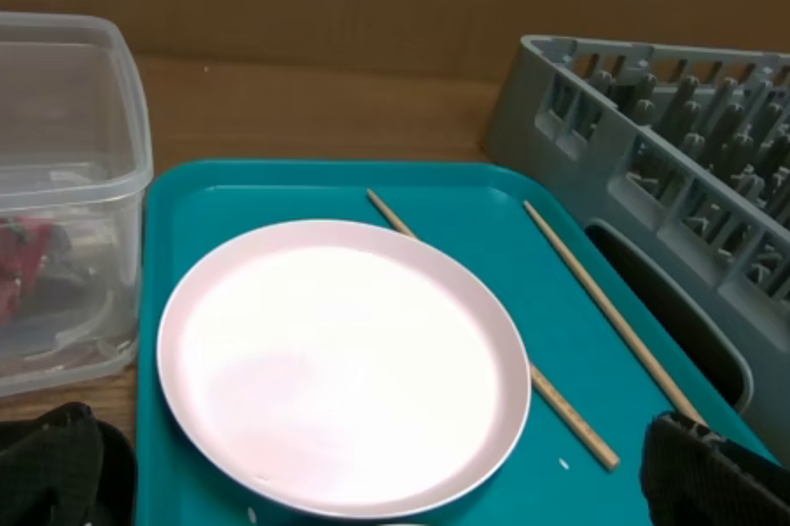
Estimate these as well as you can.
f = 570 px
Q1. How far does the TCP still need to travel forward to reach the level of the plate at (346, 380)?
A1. 154 millimeters

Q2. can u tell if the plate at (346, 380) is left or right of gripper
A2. Left

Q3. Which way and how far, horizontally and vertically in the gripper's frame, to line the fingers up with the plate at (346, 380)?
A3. Left: 13 millimeters / down: 120 millimeters

